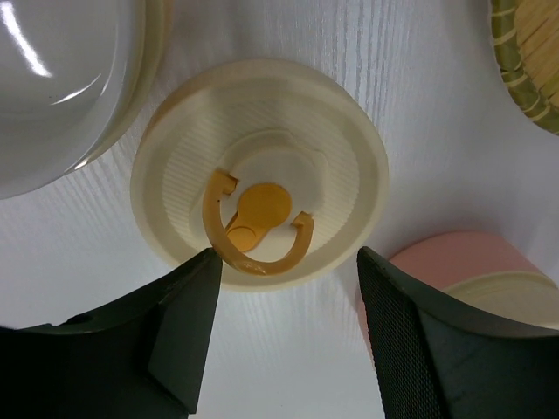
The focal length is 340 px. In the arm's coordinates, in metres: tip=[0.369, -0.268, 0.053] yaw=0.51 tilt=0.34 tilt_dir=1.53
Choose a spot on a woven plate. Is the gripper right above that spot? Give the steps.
Woven plate: pixel (525, 25)
Spot straight below the gripper: (279, 229)
Offset right in the image: about 0.094 m
Offset up in the image: about 0.085 m
Image right, in the arm's axes = (cos(yaw), sin(yaw)) = (cos(0.51), sin(0.51)) = (0.873, 0.488)
Image up, in the arm's axes = (-sin(yaw), cos(yaw)) = (-0.488, 0.873)
Move = offset right * image right + offset up * image up = 0.094 * (0.873, 0.488) + 0.085 * (-0.488, 0.873) = (0.041, 0.120) m
Goal = tip + move = (0.369, -0.268) + (0.041, 0.120) = (0.410, -0.148) m
Length of the move = sqrt(0.041^2 + 0.120^2) = 0.127 m
Lined up (within 0.02 m)? 0.127 >= 0.02, so no
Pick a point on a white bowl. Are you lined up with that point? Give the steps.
White bowl: pixel (68, 56)
Spot straight below the gripper: (279, 229)
Offset right in the image: about -0.070 m
Offset up in the image: about 0.079 m
Image right, in the arm's axes = (cos(yaw), sin(yaw)) = (cos(0.51), sin(0.51)) = (0.873, 0.488)
Image up, in the arm's axes = (-sin(yaw), cos(yaw)) = (-0.488, 0.873)
Move = offset right * image right + offset up * image up = -0.070 * (0.873, 0.488) + 0.079 * (-0.488, 0.873) = (-0.100, 0.035) m
Goal = tip + move = (0.369, -0.268) + (-0.100, 0.035) = (0.269, -0.233) m
Length of the move = sqrt((-0.100)^2 + 0.035^2) = 0.106 m
Lined up (within 0.02 m)? 0.106 >= 0.02, so no
